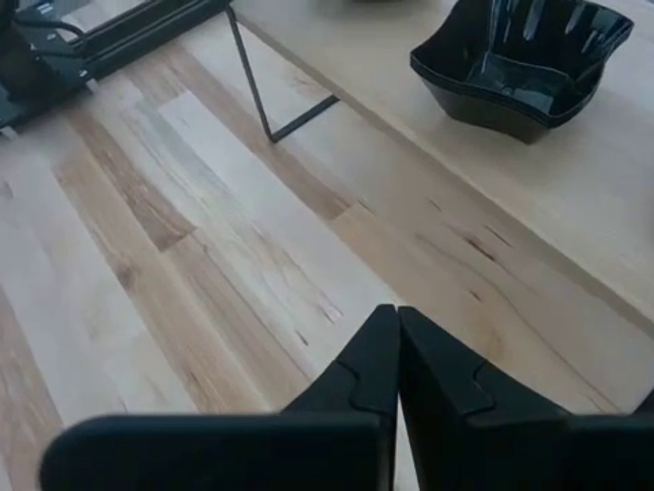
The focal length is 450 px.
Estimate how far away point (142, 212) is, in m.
0.438
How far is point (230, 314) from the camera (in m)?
0.373
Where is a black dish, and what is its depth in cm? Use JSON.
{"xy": [510, 62], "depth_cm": 26.8}
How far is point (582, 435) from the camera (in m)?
0.036
